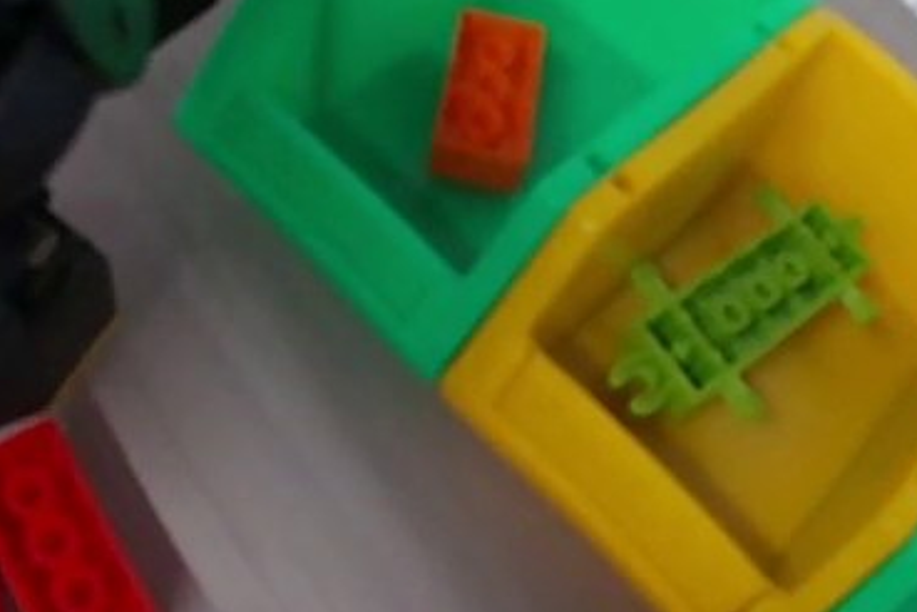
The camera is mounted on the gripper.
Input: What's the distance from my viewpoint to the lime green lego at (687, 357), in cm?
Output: ~30.9 centimetres.
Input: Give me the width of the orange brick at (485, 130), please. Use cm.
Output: ~3.3 centimetres.
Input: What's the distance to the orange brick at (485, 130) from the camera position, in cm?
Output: ~34.5 centimetres.
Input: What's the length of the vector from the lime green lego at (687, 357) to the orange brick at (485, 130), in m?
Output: ~0.100 metres.
